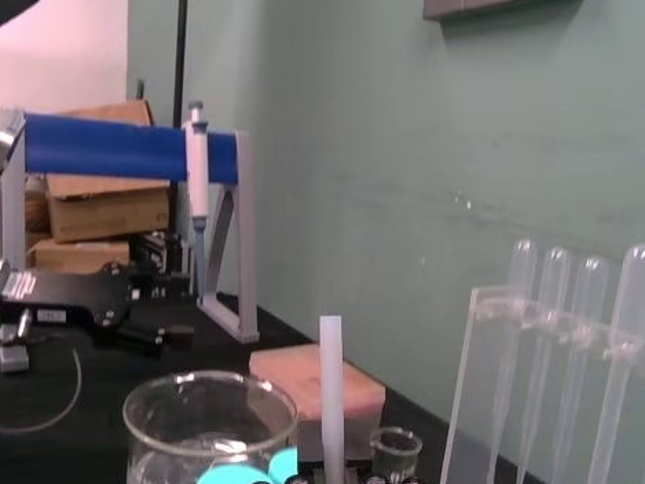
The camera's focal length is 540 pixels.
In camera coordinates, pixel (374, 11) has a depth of 41.7 in.
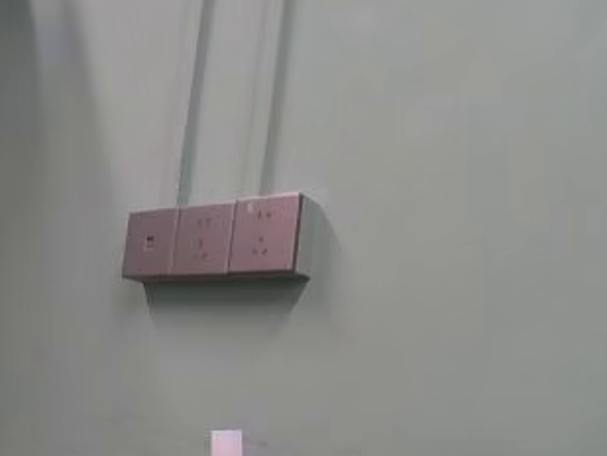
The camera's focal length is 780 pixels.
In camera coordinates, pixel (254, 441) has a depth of 33.1 in.
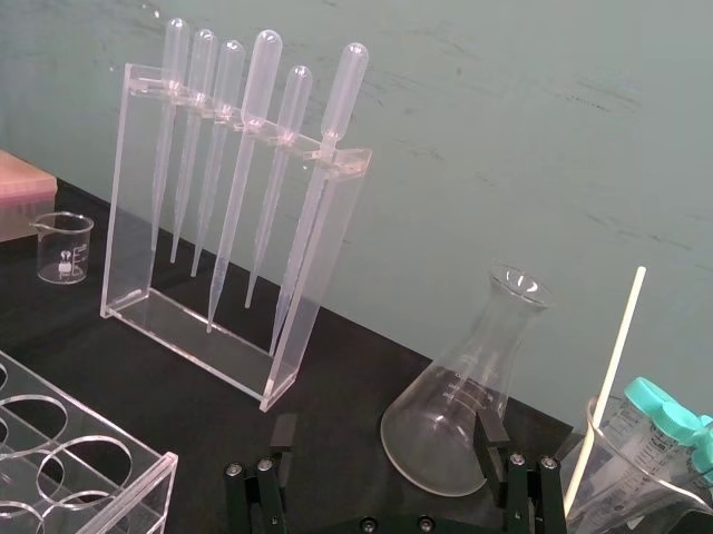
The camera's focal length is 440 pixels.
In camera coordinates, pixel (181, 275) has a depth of 17.1 in.
